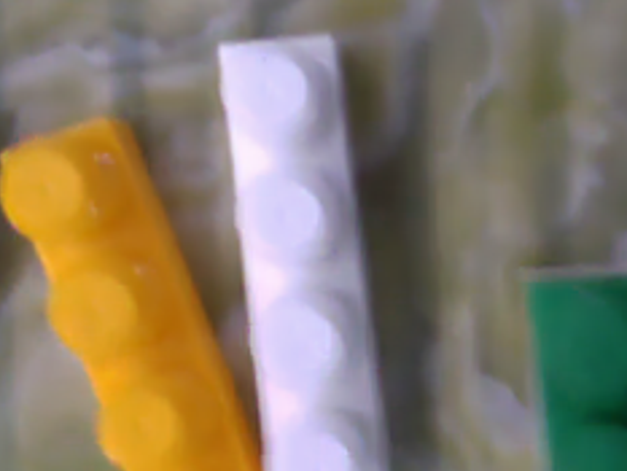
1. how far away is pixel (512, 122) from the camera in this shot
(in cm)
~34.2 centimeters
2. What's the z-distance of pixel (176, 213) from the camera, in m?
~0.355 meters
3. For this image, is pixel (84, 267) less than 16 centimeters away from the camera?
no
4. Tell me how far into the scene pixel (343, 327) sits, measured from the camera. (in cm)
~31.9 centimeters
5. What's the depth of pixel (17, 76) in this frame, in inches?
~14.2 inches
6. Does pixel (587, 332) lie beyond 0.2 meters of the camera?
yes
